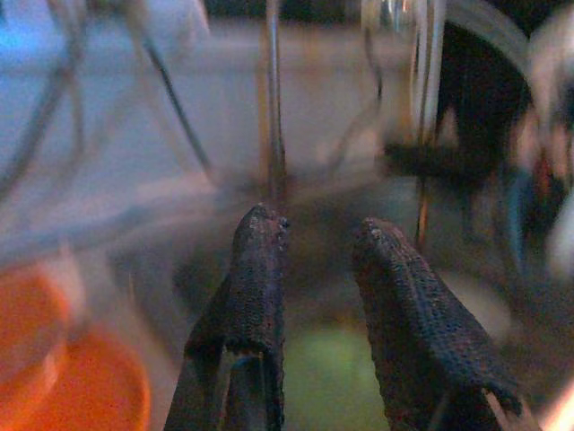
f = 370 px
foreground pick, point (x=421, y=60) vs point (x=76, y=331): point (x=76, y=331)
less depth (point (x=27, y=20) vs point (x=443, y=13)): point (x=27, y=20)
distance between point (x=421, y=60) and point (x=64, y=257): 638 mm
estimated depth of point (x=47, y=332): 242 mm
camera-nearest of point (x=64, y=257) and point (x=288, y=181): point (x=64, y=257)
